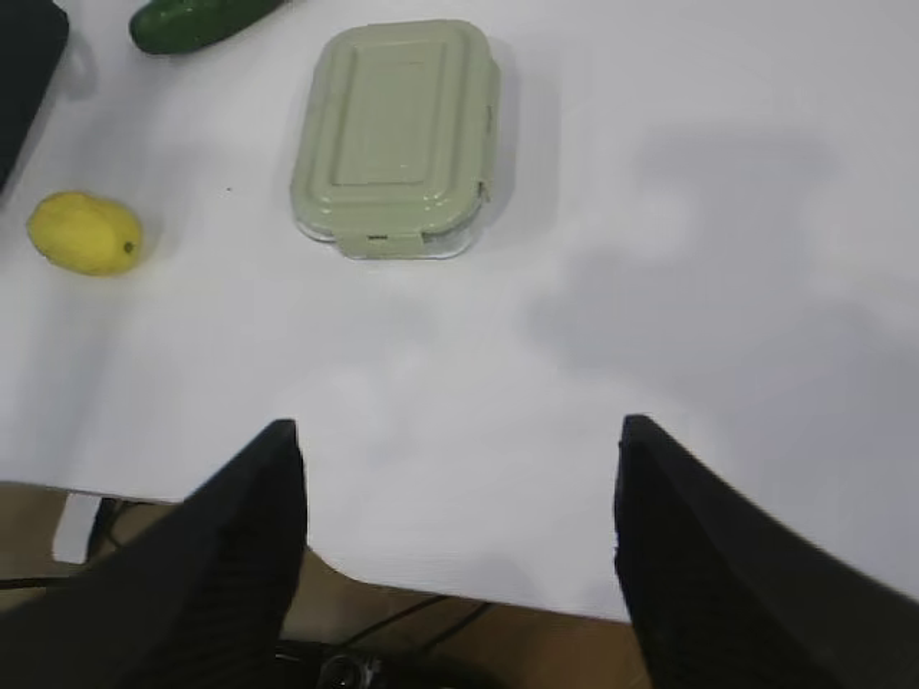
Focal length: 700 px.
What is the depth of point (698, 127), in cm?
41.4
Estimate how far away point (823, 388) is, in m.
0.340
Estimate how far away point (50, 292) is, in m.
0.439
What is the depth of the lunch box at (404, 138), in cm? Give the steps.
True span ~ 10.9 cm
Opposite edges: (300, 134), (498, 143)
Span in the image = sqrt((498 - 300)**2 + (143 - 134)**2) = 198 px
Depth = focal length * true span / span in the image = 700 * 10.9 / 198 = 38.5 cm
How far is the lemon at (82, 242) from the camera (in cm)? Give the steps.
True span ~ 4.6 cm
Opposite edges: (75, 272), (95, 195)
Span in the image = sqrt((95 - 75)**2 + (272 - 195)**2) = 80 px
Depth = focal length * true span / span in the image = 700 * 4.6 / 80 = 40.2 cm
